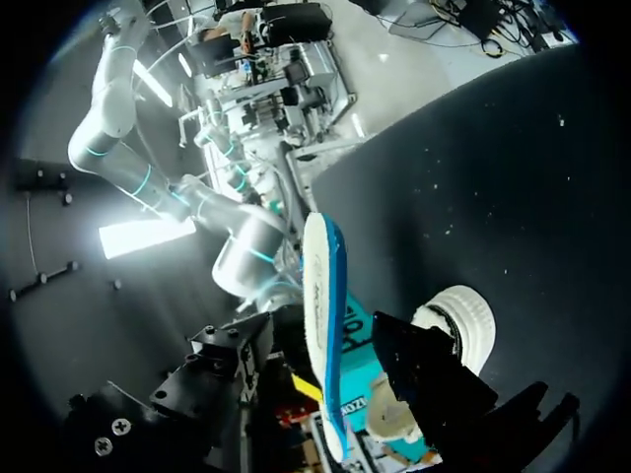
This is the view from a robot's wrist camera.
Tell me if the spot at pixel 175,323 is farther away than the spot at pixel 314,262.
Yes
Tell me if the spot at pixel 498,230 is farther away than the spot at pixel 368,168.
No
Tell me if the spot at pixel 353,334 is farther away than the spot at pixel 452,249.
Yes
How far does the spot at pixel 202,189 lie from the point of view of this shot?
The depth is 19.7 inches.
